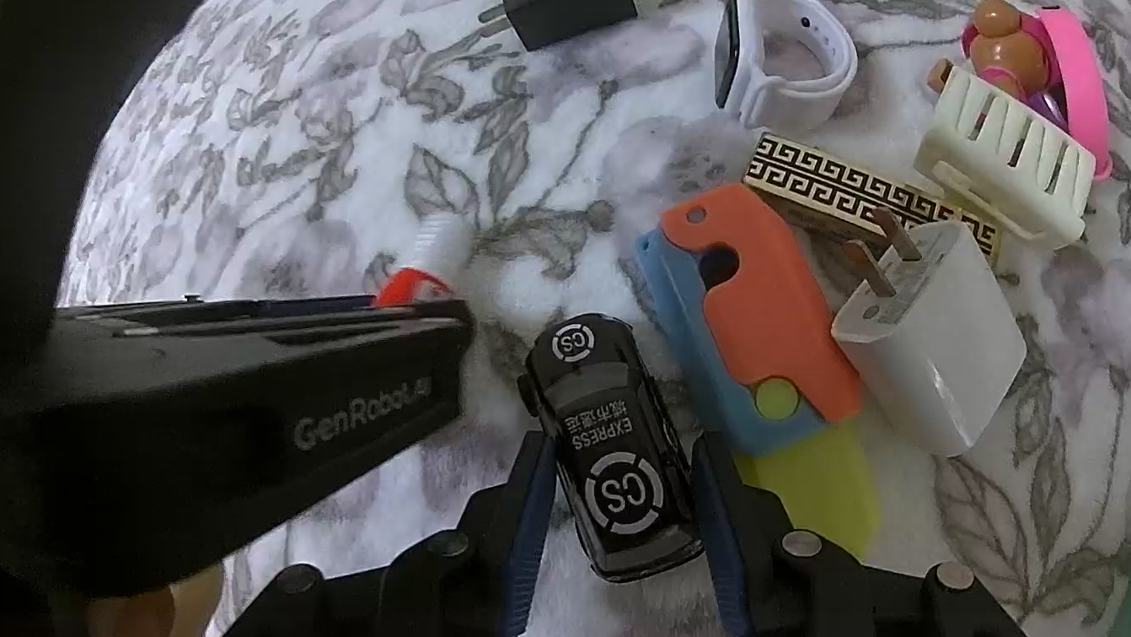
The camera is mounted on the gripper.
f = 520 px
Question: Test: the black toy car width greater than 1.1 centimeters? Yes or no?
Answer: yes

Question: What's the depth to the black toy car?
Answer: around 11 centimeters

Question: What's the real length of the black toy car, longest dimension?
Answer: around 6 centimeters

